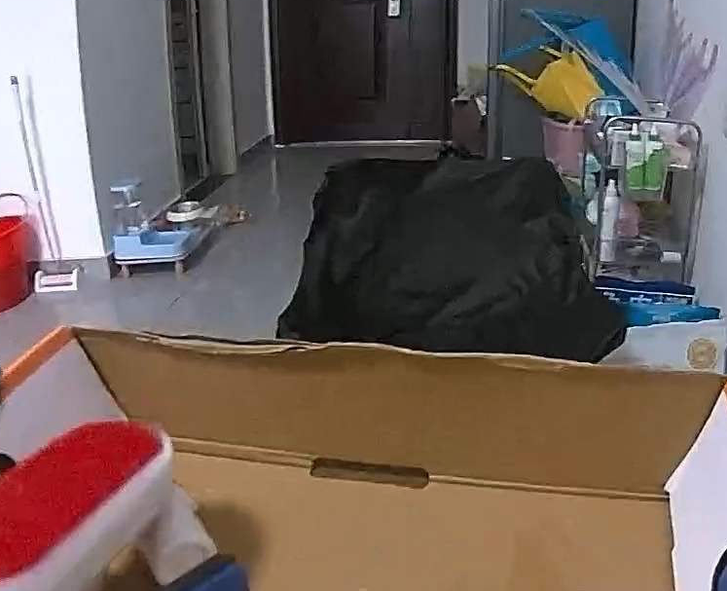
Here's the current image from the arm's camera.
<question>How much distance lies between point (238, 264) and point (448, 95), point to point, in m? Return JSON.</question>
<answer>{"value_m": 2.30}</answer>
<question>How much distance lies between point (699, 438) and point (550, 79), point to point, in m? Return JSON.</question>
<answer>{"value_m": 2.29}</answer>
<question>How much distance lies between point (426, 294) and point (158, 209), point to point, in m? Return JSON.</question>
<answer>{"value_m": 2.19}</answer>
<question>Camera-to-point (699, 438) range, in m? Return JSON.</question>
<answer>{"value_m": 0.29}</answer>
